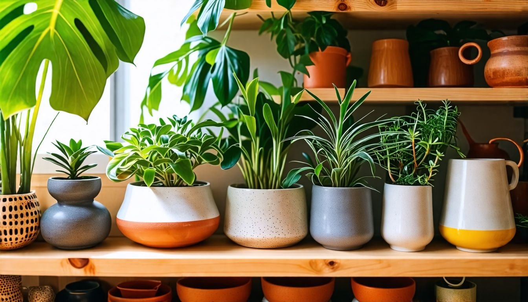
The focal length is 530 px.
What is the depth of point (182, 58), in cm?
120.7
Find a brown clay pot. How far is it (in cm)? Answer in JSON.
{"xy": [328, 68], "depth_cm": 111.1}
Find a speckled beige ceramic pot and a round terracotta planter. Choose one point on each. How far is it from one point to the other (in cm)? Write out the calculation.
Speckled beige ceramic pot: at (266, 216), depth: about 107.5 cm
Round terracotta planter: at (168, 215), depth: about 106.5 cm
Offset in the image plane: about 19.5 cm
Depth offset = 107.5 - 106.5 = 1.0 cm
Total distance = sqrt(offset in the image plane^2 + depth offset^2) = sqrt(19.5^2 + 1.0^2) = 19.5 cm
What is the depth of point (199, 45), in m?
1.181
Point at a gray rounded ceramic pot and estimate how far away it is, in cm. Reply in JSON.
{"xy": [75, 214], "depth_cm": 107.9}
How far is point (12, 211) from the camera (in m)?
1.065
